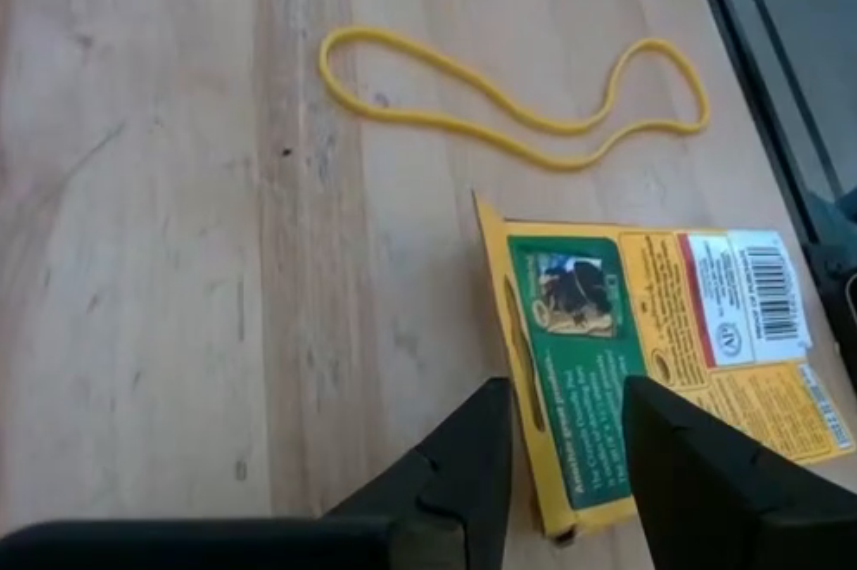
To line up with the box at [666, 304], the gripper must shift right.
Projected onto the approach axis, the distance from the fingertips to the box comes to 4.0 cm.
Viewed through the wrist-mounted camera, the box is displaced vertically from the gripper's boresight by 0.4 cm up.
